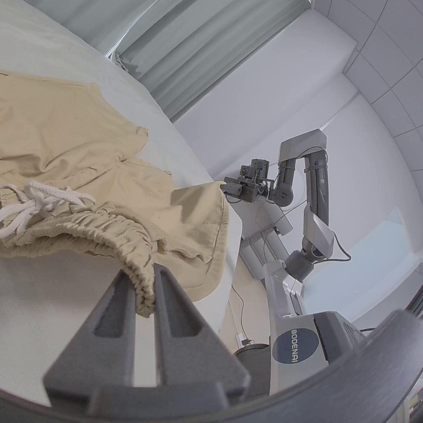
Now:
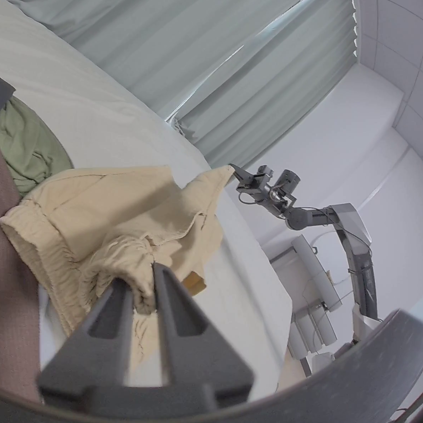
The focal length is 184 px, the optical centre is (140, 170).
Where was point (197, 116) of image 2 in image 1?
[138, 49]
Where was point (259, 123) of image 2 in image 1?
[204, 58]
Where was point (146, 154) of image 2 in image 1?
[73, 74]
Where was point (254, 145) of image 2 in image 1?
[200, 80]
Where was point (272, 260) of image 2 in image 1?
[224, 190]
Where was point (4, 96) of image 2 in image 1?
out of view
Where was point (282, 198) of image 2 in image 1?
moved
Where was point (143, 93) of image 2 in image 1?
[79, 27]
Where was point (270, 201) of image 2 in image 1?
moved
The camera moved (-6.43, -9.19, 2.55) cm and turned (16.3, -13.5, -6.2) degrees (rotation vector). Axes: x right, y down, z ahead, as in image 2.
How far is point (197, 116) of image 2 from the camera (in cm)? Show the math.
In image 1: (138, 49)
Lens distortion: too large to triangulate
Depth by eye ≈ 144.9 cm
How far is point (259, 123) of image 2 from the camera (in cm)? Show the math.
In image 1: (204, 58)
Lens distortion: too large to triangulate
Depth by eye ≈ 164.2 cm
